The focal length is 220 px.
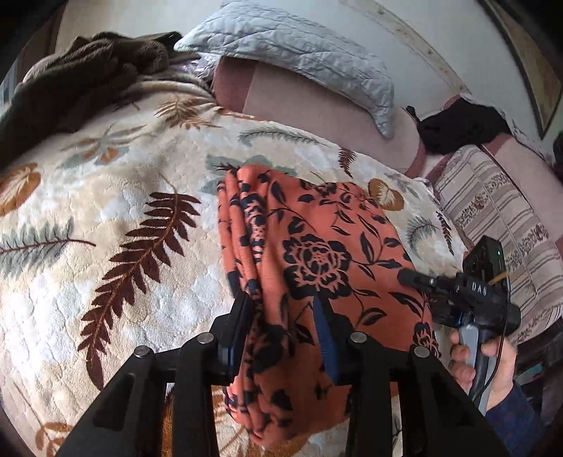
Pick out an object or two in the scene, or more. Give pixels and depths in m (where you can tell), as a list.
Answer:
- bed blanket [106, 246]: 0.147 m
- brown throw [70, 81]
- orange floral garment [317, 246]: 0.196 m
- grey pillow [299, 53]

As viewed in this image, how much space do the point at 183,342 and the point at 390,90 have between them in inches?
27.94

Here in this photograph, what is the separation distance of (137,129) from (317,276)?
349mm

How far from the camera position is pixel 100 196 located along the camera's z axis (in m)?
0.160

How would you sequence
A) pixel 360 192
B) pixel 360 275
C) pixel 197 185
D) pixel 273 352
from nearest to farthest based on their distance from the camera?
pixel 273 352, pixel 360 275, pixel 197 185, pixel 360 192

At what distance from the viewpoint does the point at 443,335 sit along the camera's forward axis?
0.258 m

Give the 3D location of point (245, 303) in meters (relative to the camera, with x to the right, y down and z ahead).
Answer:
(-0.018, 0.032, 0.107)

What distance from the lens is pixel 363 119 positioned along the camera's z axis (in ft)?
1.745

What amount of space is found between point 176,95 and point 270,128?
0.780 feet

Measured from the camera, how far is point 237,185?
203 millimetres

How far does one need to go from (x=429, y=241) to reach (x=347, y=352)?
1.596 ft

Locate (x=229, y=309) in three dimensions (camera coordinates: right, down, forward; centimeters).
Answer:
(-4.4, 5.9, 17.8)

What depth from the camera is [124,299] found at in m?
0.134

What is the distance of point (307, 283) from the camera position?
16.7 cm

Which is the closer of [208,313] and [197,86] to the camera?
[208,313]

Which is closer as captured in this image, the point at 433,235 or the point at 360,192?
the point at 360,192

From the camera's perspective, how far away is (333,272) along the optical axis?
0.610ft

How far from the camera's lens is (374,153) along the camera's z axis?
24.33 inches
